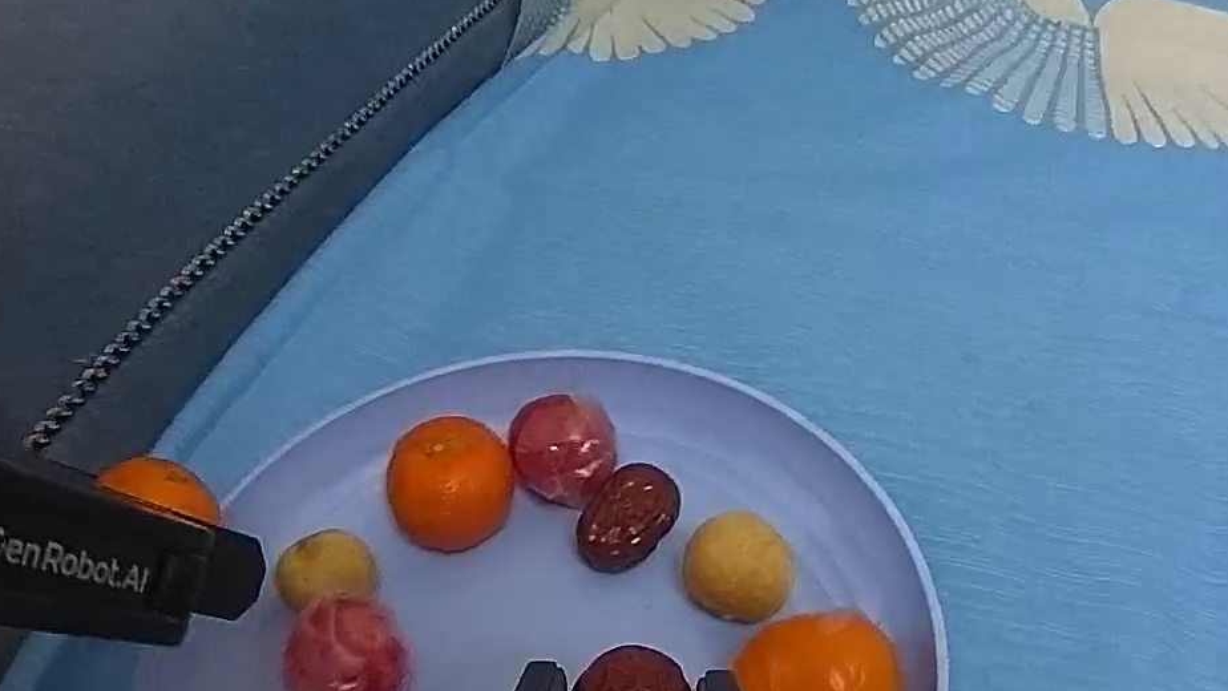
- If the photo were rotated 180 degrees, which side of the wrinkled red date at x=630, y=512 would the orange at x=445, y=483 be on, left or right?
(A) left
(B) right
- (B)
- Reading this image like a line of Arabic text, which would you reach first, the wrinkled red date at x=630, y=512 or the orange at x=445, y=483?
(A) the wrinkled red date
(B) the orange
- (A)
